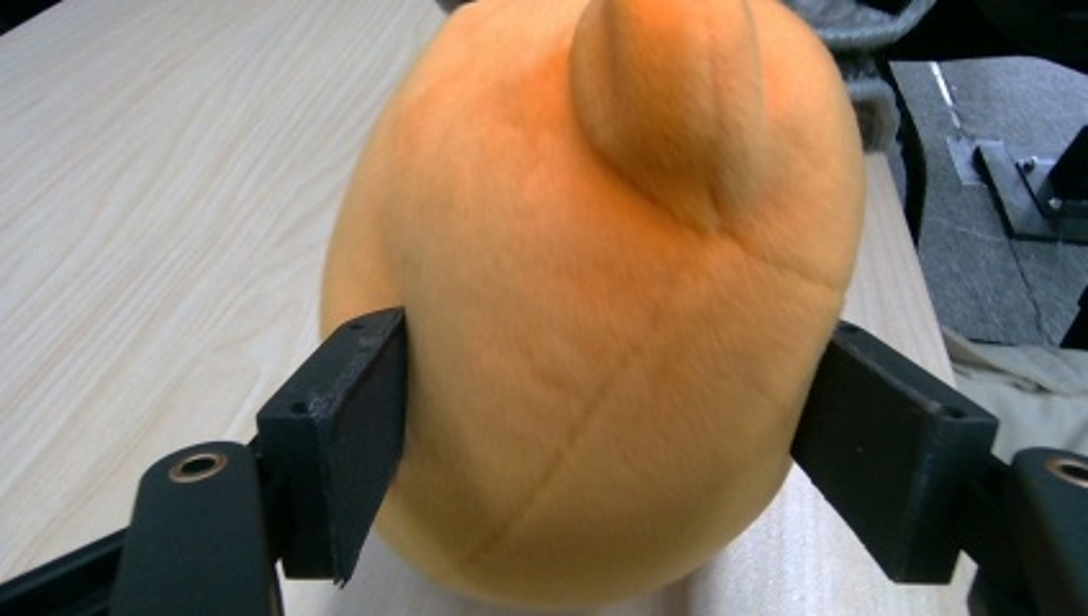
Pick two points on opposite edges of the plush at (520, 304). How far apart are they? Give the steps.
Real size: about 8.6 cm
Opposite edges: (324, 304), (840, 304)
Size in the image = 840 - 324 = 516 px
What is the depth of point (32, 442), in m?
0.19
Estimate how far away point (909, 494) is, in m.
0.07
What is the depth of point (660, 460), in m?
0.08
